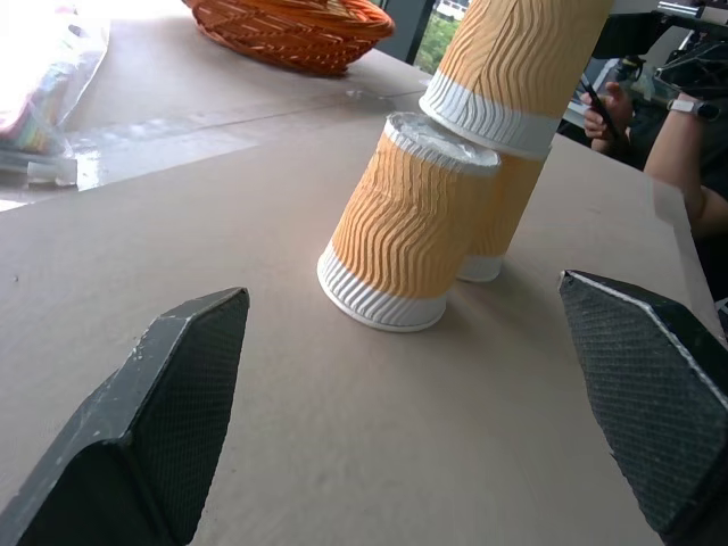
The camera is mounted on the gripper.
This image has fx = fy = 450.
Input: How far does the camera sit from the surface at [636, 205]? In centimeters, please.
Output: 53.3 cm
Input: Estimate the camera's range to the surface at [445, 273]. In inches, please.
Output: 8.3 in
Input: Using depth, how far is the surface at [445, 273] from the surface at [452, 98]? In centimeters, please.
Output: 8.1 cm
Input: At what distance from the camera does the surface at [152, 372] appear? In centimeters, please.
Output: 6.4 cm
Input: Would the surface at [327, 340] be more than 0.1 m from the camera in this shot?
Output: yes
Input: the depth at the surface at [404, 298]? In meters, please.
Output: 0.208 m
